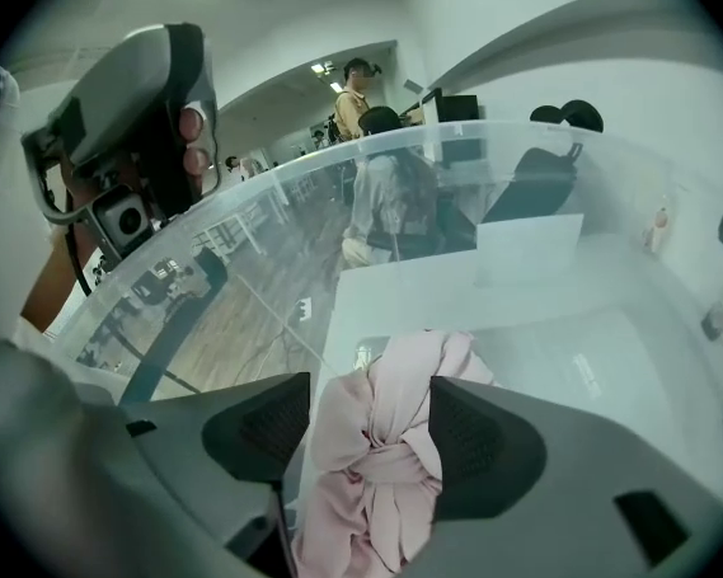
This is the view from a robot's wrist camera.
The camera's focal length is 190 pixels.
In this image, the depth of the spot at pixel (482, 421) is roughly 4.9 centimeters.
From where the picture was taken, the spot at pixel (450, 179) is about 19.7 centimeters away.
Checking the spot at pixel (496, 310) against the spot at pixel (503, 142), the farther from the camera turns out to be the spot at pixel (496, 310).
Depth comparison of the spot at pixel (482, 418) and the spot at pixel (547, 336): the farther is the spot at pixel (547, 336).
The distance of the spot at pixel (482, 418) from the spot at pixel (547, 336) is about 31.4 centimeters.
